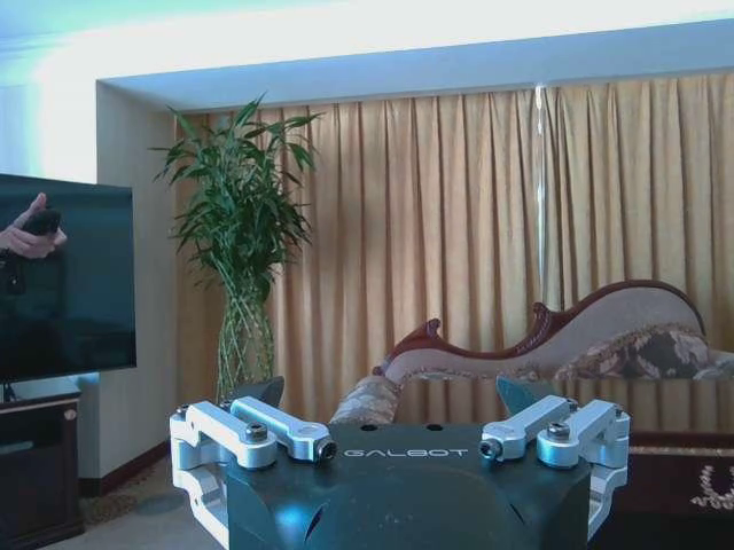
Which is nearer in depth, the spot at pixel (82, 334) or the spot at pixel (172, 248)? spot at pixel (82, 334)
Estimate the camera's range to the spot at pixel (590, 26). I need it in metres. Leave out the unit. 2.11
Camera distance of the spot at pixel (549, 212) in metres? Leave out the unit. 2.91
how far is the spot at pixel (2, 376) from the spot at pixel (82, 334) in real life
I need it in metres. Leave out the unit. 0.34
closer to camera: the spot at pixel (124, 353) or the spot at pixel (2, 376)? spot at pixel (2, 376)
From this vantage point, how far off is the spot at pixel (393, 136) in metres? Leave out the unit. 3.06
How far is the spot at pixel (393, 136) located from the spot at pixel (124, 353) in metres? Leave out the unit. 2.10
